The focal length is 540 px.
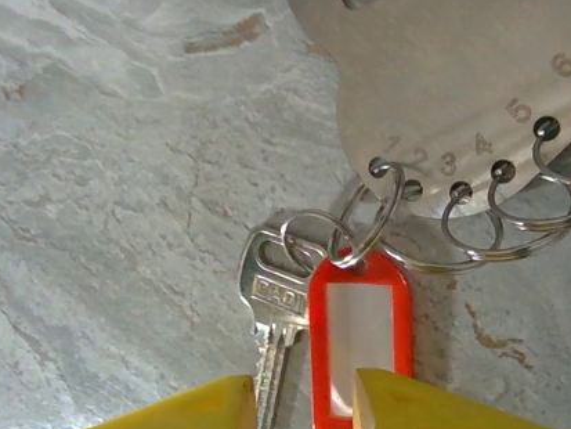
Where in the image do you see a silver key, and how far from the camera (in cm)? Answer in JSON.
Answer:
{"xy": [274, 305], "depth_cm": 12.7}

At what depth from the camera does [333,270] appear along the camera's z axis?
0.116m

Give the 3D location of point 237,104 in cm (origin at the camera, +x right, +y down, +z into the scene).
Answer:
(-1.1, -2.6, 12.7)

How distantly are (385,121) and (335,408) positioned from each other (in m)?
0.063

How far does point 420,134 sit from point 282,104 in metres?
0.033

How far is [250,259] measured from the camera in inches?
5.09

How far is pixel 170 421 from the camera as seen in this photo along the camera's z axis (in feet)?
0.247

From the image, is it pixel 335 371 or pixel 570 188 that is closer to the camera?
pixel 570 188

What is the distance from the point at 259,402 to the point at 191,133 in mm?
68

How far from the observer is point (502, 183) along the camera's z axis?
0.099 metres

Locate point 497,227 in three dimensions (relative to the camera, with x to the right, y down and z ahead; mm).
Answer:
(40, 2, 101)

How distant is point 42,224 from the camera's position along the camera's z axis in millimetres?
167

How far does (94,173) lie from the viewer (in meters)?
0.153

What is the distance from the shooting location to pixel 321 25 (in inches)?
4.52

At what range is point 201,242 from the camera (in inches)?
5.39

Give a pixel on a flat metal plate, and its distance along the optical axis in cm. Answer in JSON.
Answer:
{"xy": [505, 14], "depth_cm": 9.6}

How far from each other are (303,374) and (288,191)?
0.139 ft

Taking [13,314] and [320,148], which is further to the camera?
[13,314]

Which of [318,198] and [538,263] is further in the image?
[318,198]
